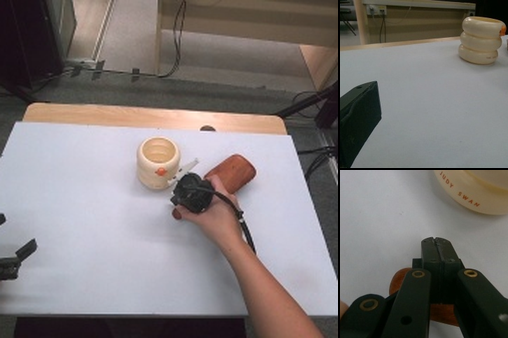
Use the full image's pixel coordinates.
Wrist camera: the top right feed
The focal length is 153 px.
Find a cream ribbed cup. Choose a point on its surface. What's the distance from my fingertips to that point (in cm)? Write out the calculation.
Where the fingertips would meet: pixel (452, 86), depth ≈ 11.2 cm
Cream ribbed cup: pixel (481, 40), depth ≈ 34.4 cm
Ahead = object depth − fingertip depth = 34.4 − 11.2 = 23.2 cm
Right of the fingertips ≈ 8.6 cm
Down from the fingertips ≈ -10.2 cm
Straight-line distance = √(ahead² + right² + down²) = √(23.2² + 8.6² + (-10.2)²) = 26.8 cm
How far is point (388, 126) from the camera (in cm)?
18.5
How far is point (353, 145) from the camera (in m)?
0.065
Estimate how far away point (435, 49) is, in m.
0.443
